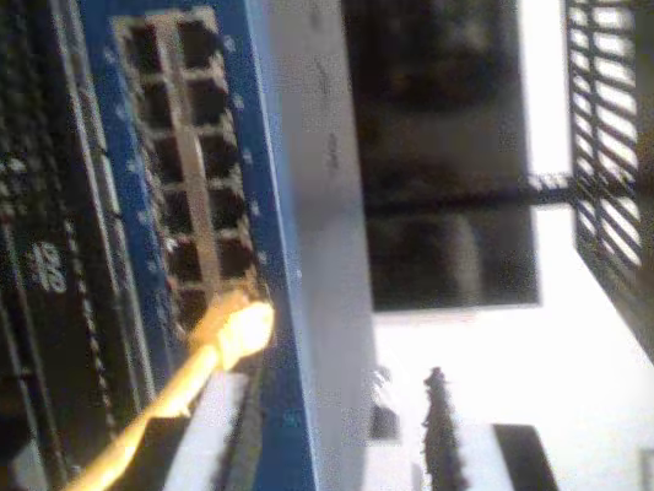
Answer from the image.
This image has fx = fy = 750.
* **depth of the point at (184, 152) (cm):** 20
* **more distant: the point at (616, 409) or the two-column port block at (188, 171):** point at (616, 409)
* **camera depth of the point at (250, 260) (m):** 0.20
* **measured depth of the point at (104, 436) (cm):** 21
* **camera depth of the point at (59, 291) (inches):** 8
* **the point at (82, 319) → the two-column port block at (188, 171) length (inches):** 2
